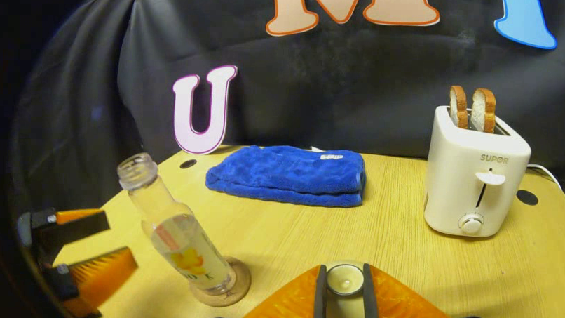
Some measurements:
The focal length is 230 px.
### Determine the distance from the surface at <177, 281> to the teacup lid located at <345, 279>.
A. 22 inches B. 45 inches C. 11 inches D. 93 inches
C

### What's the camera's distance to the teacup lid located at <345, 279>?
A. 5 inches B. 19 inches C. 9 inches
A

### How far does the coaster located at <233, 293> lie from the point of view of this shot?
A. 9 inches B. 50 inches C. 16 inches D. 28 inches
A

